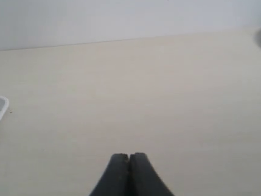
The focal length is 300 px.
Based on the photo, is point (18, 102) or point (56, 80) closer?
point (18, 102)

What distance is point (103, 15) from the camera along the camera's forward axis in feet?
2.094

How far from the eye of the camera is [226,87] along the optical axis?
47.8cm

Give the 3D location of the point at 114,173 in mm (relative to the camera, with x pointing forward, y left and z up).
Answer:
(99, 5, -25)

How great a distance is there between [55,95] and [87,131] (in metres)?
0.120

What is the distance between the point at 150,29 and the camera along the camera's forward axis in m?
0.660

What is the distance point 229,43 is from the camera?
61.1 centimetres

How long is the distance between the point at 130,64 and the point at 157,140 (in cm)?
21.9

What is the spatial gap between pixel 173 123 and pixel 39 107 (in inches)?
8.28

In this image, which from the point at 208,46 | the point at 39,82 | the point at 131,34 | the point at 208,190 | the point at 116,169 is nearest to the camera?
the point at 116,169

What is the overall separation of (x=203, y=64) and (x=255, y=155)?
0.232 m

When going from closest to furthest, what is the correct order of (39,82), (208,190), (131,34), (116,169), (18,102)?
(116,169)
(208,190)
(18,102)
(39,82)
(131,34)

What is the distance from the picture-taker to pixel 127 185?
0.095 metres

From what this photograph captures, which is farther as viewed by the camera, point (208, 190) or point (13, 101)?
point (13, 101)

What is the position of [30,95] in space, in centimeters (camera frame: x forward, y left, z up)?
(50.0, 16.8, 0.4)

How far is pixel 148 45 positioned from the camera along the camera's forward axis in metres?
0.632

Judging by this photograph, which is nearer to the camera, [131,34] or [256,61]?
[256,61]

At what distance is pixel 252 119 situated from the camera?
1.344 feet

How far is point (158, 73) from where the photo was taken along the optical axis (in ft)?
1.743

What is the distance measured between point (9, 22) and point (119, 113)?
0.371 meters

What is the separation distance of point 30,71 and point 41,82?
2.13 inches

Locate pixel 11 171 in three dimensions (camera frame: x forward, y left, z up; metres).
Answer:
(0.360, 0.142, -0.088)

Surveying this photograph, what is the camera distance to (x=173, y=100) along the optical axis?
459 mm
